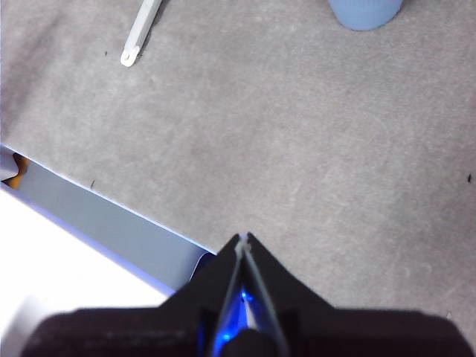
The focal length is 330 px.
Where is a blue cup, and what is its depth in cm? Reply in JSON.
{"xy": [359, 15], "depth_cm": 25.9}
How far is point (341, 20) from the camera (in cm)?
27.8
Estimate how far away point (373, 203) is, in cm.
25.6
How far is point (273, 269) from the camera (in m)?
0.091
